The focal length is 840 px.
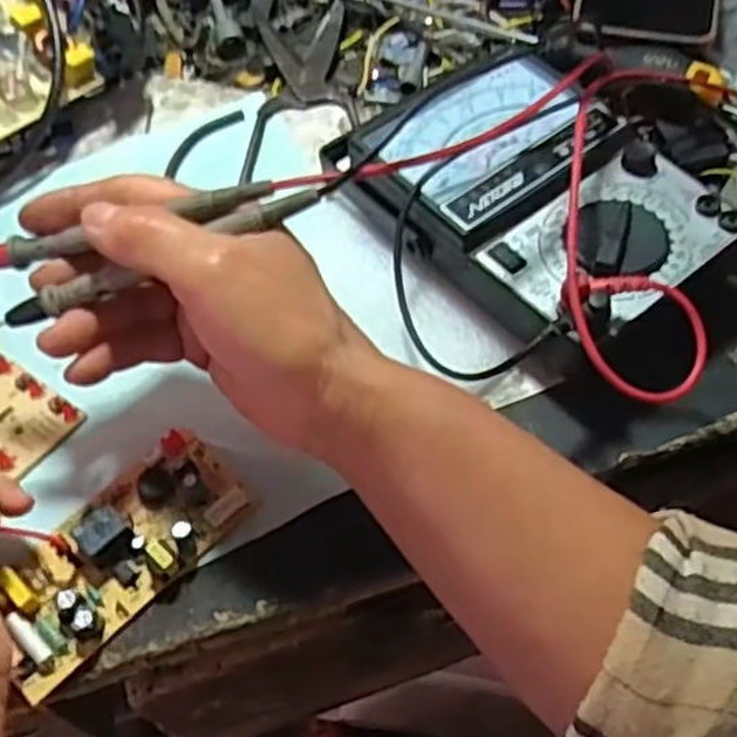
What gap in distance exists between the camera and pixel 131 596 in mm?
338

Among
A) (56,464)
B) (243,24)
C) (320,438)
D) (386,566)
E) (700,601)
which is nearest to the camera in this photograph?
(700,601)

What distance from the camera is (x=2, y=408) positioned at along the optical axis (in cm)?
39.1

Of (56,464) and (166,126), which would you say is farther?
(166,126)

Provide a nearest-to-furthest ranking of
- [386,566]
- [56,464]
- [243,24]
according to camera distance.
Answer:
[386,566] < [56,464] < [243,24]

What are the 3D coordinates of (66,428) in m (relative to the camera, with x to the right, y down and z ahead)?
(-0.136, 0.027, 0.385)

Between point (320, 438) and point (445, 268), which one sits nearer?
point (320, 438)

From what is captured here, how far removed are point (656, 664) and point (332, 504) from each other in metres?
0.140

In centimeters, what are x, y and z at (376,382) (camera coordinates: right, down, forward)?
(0.3, 0.5, 28.8)

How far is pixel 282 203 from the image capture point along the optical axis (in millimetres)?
294

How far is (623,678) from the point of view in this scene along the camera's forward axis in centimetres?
26.7

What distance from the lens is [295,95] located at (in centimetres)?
48.7

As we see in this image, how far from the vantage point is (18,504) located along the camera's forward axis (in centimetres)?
32.9

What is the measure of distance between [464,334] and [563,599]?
14.8 cm

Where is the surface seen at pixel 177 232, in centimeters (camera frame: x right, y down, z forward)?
(-6.4, -4.6, 28.5)

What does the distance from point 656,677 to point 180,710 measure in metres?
0.257

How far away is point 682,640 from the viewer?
0.265 metres

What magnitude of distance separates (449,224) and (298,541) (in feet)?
0.498

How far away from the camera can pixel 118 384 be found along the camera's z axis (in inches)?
15.57

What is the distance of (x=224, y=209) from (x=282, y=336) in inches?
2.19

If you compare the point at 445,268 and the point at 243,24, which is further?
the point at 243,24

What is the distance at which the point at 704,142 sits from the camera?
0.433 meters

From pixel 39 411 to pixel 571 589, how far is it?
0.818 ft
